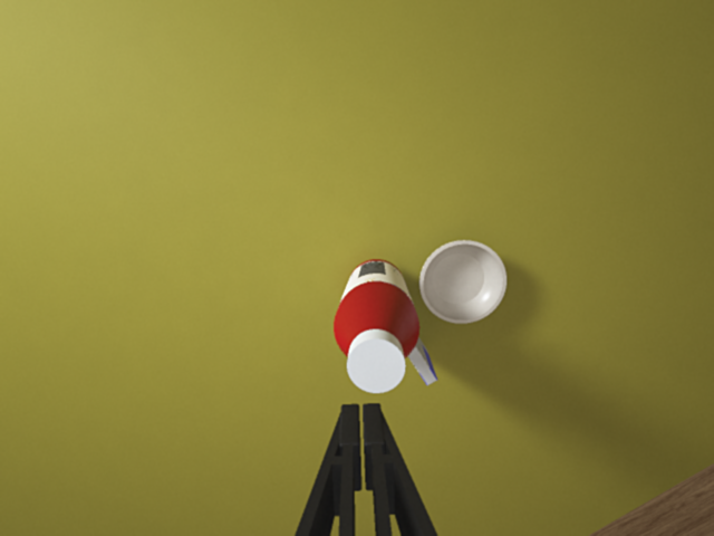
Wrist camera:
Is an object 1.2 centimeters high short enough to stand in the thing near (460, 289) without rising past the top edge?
yes

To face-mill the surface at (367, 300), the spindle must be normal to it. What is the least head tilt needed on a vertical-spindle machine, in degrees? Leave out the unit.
65

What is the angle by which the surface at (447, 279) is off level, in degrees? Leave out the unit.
0

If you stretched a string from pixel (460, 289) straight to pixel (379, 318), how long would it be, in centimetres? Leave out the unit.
16.6

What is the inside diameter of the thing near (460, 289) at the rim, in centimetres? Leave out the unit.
7.5

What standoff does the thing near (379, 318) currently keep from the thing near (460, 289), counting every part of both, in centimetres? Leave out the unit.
1.3

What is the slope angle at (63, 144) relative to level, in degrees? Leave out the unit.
0

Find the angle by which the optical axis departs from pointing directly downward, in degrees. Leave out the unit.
11

